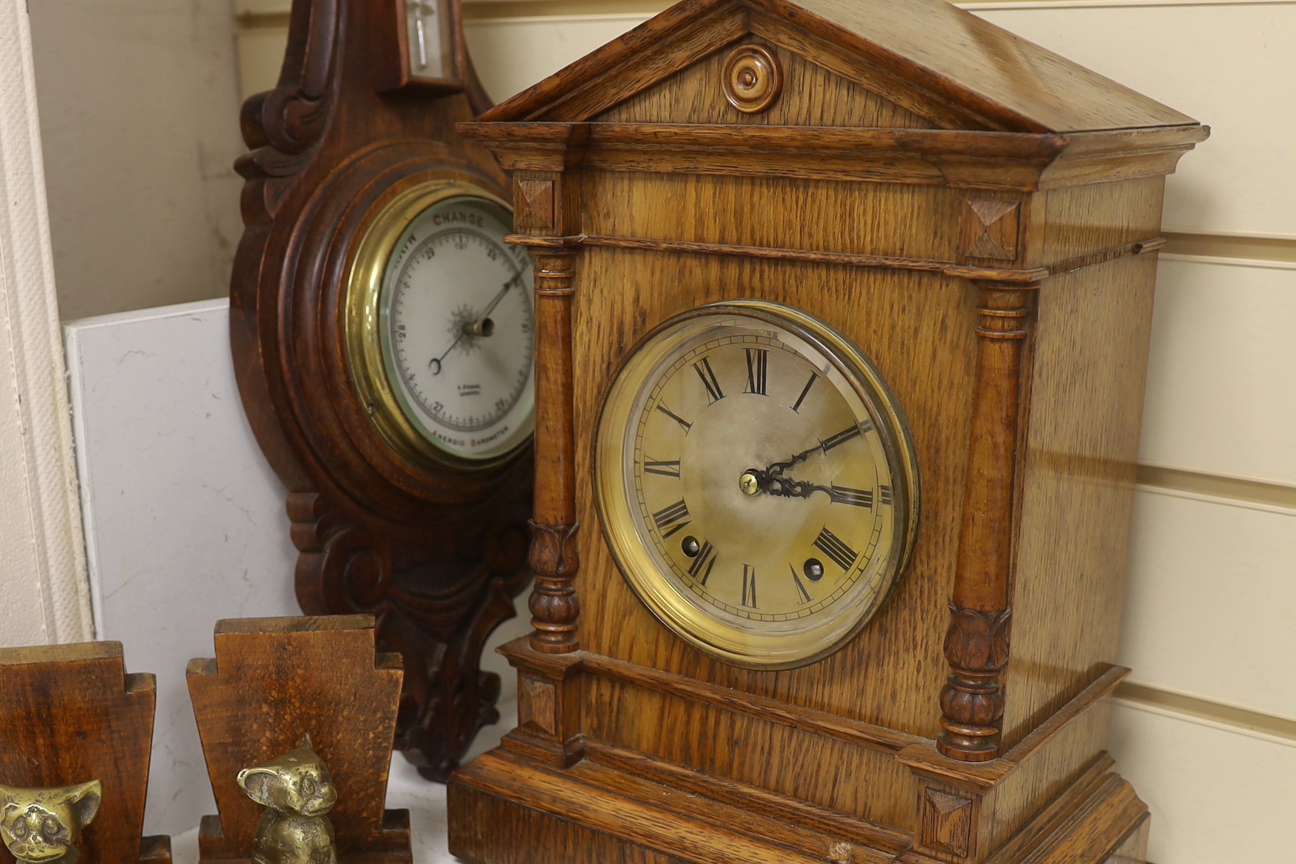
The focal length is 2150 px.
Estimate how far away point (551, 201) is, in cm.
95.2
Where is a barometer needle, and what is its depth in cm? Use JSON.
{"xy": [476, 323], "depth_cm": 110.1}
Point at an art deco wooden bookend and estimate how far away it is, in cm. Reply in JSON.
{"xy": [117, 861], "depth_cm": 97.0}
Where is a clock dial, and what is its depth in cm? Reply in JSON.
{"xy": [757, 482], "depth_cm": 92.8}
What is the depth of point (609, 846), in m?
0.976
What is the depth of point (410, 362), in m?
1.075
